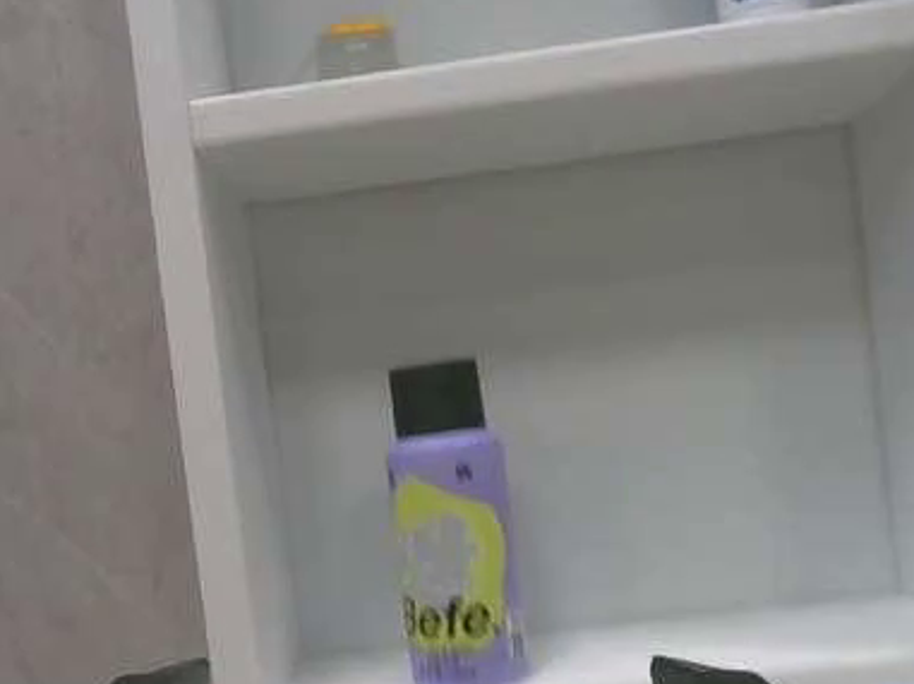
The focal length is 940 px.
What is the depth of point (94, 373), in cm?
44.0
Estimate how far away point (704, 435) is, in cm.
41.7
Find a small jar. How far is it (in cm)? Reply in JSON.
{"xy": [358, 46], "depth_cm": 38.2}
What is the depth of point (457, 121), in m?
0.341
